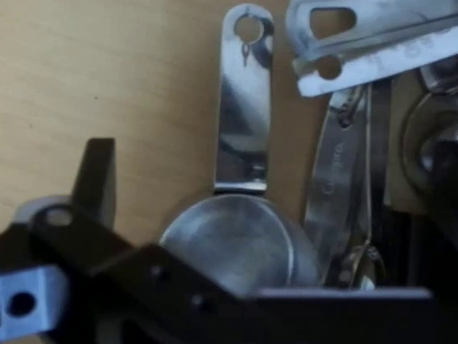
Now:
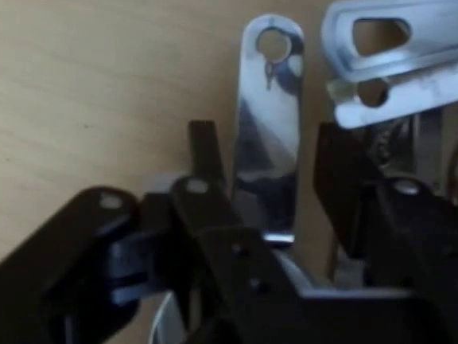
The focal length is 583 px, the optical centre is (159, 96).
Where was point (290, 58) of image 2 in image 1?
[264, 38]
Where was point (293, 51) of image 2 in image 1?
[266, 33]
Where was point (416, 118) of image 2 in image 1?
[369, 88]
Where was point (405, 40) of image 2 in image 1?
[352, 25]
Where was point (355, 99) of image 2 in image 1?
[315, 72]
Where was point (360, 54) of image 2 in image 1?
[316, 37]
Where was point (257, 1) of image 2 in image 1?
out of view
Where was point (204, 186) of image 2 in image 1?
on the gripper
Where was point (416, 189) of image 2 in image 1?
on the gripper
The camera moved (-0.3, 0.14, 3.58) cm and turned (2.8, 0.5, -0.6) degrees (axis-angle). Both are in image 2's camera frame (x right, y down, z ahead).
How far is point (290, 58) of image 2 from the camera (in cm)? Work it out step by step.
Same point in image 1: (264, 38)
Lens distortion: small
Corrected for the turn = (264, 38) rotated by (-2.8, -0.5, 0.6) degrees = (259, 68)
Disparity in x = 259 - 290 = -31 px
Pixels from centre = 259 - 159 = 100 px
Depth = (focal length · move right - pixels from centre · move ahead) / disparity = (583 · (-0.3) - 100 · 3.58) / (-31) = (-174.9 - 358) / (-31) = -532.9 / (-31) = 17.2 cm
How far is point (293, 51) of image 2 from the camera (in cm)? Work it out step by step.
Same point in image 1: (266, 33)
Lens distortion: small
Corrected for the turn = (266, 33) rotated by (-2.8, -0.5, 0.6) degrees = (261, 63)
Disparity in x = 261 - 293 = -32 px
Pixels from centre = 261 - 159 = 102 px
Depth = (focal length · move right - pixels from centre · move ahead) / disparity = (583 · (-0.3) - 102 · 3.58) / (-32) = (-174.9 - 365.16) / (-32) = -540.06 / (-32) = 16.9 cm
